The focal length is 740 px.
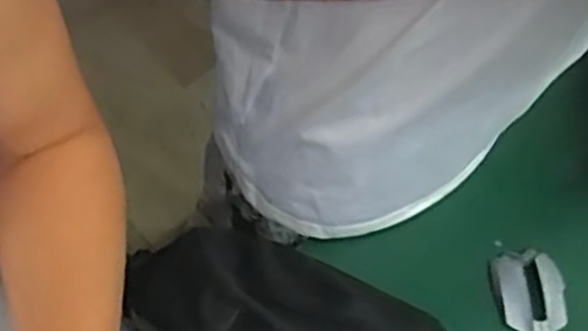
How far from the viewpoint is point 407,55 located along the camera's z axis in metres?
0.530

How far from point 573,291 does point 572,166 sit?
142 mm

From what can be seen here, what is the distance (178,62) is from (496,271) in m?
1.152

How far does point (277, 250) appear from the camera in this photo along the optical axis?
0.675 metres

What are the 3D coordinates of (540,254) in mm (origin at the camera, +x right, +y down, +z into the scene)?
(225, 83, 734)

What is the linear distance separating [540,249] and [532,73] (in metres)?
0.223

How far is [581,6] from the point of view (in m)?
0.524

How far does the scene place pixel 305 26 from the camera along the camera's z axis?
0.576 meters

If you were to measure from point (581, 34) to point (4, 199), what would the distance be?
1.378ft

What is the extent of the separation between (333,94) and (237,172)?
0.608ft

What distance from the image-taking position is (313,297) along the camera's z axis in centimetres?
65.7

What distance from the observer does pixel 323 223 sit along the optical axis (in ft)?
2.293

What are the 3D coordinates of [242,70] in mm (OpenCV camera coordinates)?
(-46, -83, 661)

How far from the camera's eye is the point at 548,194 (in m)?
0.784

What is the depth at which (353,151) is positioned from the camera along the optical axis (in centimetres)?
60.0

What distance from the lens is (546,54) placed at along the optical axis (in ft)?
1.858

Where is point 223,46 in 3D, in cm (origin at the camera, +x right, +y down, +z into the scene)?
(-6.3, -10.5, 66.3)
